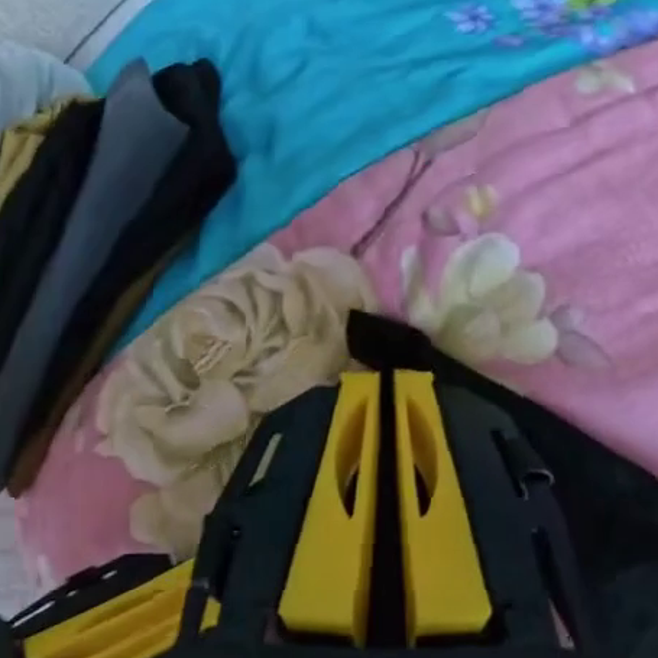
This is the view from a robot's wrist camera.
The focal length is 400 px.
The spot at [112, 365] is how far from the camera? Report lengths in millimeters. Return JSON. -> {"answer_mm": 264}
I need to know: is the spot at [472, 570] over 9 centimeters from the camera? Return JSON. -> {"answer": false}
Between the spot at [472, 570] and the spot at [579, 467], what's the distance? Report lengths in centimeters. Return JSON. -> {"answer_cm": 8.4}
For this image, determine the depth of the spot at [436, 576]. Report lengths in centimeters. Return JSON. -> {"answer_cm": 5.9}
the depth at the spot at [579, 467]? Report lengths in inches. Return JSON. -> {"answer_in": 4.6}
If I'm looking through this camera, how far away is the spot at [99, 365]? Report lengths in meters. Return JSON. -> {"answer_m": 0.274}
